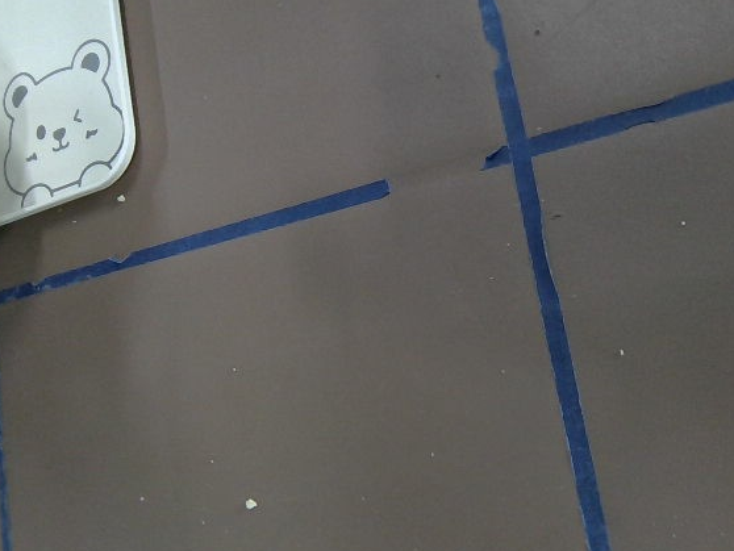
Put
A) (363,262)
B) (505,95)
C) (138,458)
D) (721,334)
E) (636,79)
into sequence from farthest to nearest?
(138,458), (363,262), (505,95), (636,79), (721,334)

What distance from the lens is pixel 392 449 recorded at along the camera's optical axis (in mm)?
327

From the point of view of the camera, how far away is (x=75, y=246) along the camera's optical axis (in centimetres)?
42.7

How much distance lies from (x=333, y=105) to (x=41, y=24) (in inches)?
10.05

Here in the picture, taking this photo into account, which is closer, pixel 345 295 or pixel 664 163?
pixel 664 163

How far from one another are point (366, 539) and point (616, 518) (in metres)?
0.130

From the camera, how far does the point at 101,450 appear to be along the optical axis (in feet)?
1.333

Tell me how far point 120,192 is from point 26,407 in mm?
167

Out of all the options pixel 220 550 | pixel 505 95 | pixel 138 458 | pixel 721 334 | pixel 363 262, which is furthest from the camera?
pixel 138 458

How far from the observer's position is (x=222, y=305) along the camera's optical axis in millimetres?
376

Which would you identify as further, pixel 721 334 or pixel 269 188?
pixel 269 188

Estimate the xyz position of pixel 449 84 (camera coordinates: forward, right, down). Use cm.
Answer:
(32.8, 4.5, -10.3)

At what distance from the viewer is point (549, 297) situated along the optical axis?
0.300m

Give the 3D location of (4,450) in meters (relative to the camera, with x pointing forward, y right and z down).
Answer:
(0.441, -0.259, 0.125)

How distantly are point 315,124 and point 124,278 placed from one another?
0.546ft

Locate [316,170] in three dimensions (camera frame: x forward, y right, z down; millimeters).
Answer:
(357, -30, -62)

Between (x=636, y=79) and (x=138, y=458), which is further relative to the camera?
(x=138, y=458)

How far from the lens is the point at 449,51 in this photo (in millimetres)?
329

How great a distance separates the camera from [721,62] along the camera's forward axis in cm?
27.6

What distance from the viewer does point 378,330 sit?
1.100 feet

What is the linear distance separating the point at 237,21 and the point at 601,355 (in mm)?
295

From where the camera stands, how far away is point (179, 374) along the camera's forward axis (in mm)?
386

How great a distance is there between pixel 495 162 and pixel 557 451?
149 millimetres
